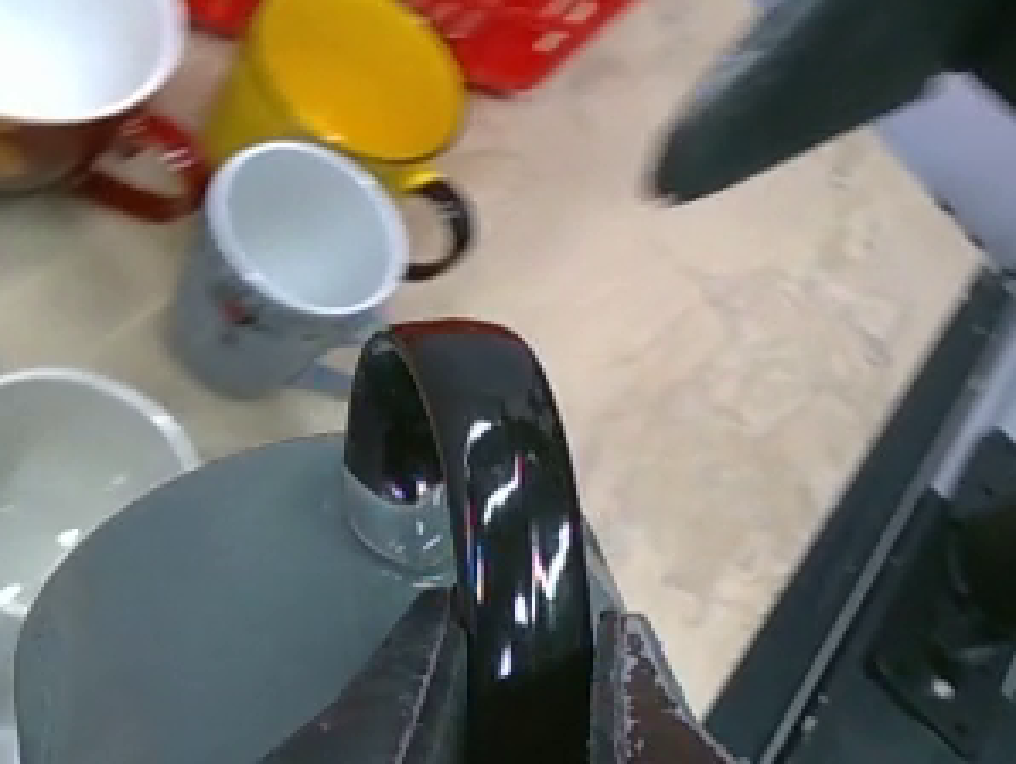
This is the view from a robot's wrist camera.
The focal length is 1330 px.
Prompt: With the gripper fingers opening to 40 mm, is the white mug located at (318, 226) narrow enough to fit between them?
a) No
b) Yes
Response: a) No

Prompt: To place the yellow mug located at (339, 66) at the white mug located at (318, 226), would a person move it down or up in the picture?
a) up
b) down
Response: b) down

